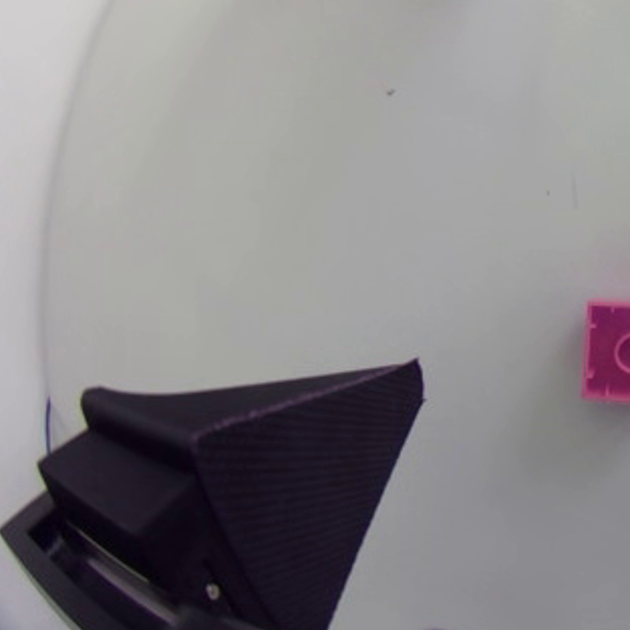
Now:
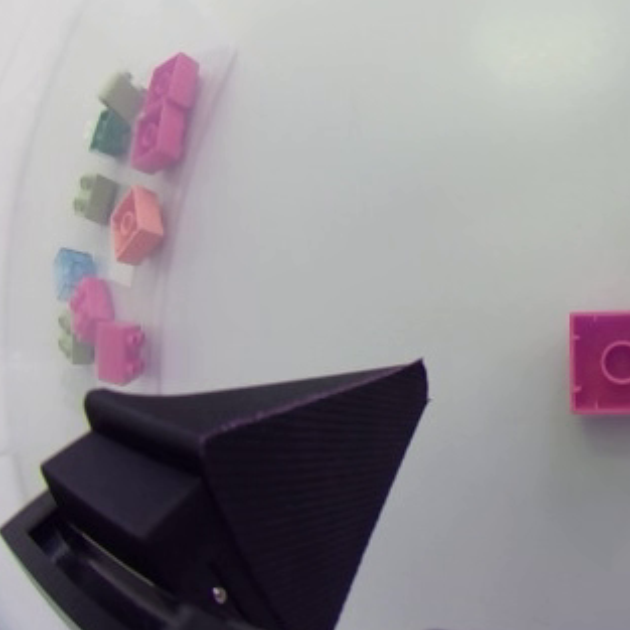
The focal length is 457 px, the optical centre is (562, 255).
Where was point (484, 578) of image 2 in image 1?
out of view
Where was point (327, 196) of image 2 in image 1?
out of view
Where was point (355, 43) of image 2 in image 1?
out of view
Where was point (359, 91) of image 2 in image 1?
out of view
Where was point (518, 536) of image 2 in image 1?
out of view
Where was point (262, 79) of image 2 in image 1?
out of view
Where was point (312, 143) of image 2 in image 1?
out of view
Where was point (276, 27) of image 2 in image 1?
out of view
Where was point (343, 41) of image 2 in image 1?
out of view
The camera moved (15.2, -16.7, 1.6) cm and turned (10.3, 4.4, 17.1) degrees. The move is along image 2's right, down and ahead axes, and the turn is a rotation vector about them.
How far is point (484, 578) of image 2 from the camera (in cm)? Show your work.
In image 1: out of view, so can't triangulate
Depth ≈ 14.5 cm
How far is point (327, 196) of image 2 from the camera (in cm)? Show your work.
In image 1: out of view, so can't triangulate
Depth ≈ 17.7 cm
